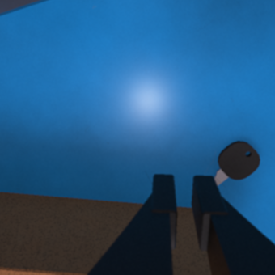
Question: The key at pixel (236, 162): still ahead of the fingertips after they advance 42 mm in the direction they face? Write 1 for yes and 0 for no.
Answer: 1

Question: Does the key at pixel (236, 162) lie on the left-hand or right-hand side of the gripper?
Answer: Right.

